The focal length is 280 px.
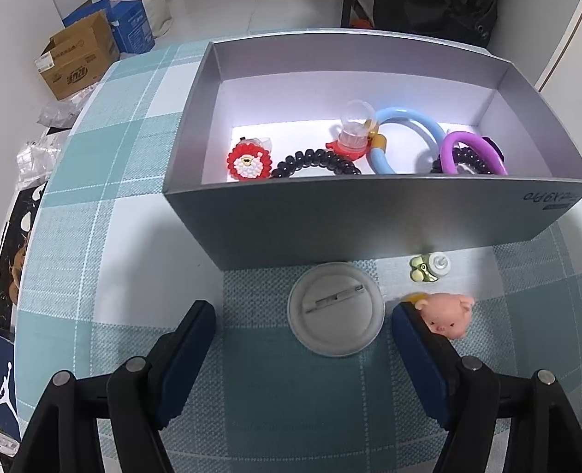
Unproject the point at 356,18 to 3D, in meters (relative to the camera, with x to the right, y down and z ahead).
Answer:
(0.264, -0.911, 0.907)

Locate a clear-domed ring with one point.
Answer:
(352, 133)

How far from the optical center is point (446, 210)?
88 millimetres

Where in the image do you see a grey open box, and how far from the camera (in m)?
(394, 215), 0.090 m

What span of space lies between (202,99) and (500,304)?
0.170m

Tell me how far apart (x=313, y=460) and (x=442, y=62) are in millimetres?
209

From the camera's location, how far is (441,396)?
0.062m

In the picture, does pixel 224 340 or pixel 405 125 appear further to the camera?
pixel 405 125

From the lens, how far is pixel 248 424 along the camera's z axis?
98 millimetres

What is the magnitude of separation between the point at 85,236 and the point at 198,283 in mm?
83

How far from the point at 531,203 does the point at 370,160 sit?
0.088 meters

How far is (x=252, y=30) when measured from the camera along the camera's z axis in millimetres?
1012

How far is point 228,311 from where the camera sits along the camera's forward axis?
0.391 feet

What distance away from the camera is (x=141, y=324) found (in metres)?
0.116

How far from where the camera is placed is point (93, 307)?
119 millimetres

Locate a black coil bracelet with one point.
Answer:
(316, 161)

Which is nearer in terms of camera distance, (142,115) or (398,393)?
(398,393)

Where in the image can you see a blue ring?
(408, 123)

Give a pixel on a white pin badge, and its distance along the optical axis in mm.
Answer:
[336,309], 116 mm

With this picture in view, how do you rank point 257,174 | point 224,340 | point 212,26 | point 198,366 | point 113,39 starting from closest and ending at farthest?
point 198,366 → point 224,340 → point 257,174 → point 113,39 → point 212,26

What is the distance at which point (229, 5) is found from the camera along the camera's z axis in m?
1.187

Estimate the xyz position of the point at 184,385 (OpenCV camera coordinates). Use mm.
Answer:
(-35, 48, 78)

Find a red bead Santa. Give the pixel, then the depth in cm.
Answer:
[248,162], 13.7 cm
